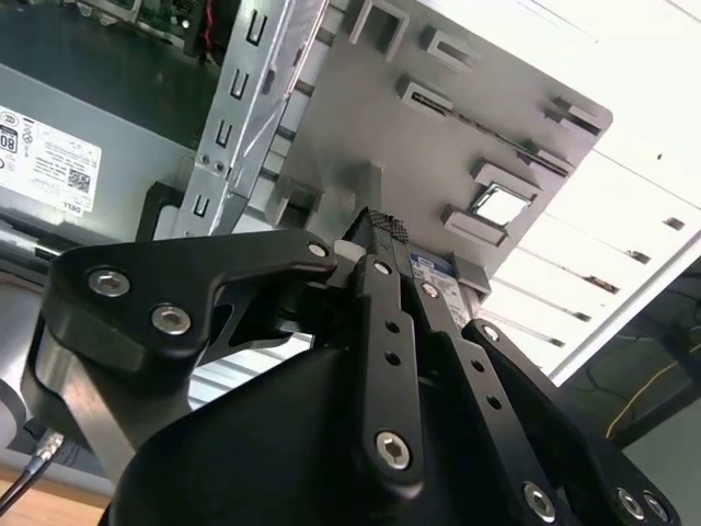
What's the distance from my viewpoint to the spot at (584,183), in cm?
36.8 cm.
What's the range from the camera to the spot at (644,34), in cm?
30.7 cm.
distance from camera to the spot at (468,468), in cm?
7.7 cm.
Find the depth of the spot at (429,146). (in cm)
34.8 cm.
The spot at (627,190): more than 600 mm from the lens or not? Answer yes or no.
No.
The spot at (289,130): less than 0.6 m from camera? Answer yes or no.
Yes.
